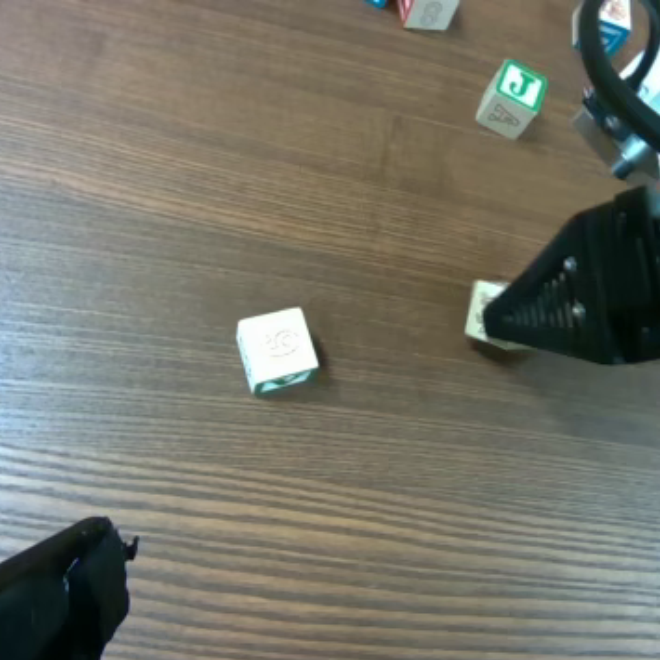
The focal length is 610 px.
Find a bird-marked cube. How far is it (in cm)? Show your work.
Pixel: (512, 103)
Edges: (489, 88), (538, 112)
Size in pixels = sqrt((538 - 489)**2 + (112 - 88)**2) = 55 px
Physical size ~ 3.3 cm
Depth = focal length * physical size / size in pixels = 610 * 3.3 / 55 = 36.6 cm
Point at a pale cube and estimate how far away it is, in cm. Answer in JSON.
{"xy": [486, 289], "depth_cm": 32.4}
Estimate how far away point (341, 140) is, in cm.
35.0
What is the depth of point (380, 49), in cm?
37.8
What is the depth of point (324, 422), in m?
0.30
